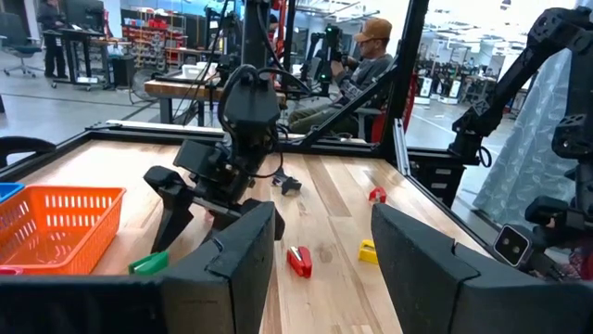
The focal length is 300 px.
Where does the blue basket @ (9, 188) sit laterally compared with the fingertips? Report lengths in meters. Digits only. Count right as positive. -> -0.348
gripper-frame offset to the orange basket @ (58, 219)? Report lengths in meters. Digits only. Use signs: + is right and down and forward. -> -0.313, 0.131, 0.232
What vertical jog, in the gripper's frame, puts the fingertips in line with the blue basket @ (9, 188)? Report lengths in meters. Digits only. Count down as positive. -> 0.083
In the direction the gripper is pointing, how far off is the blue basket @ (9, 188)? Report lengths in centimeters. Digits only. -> 22.0
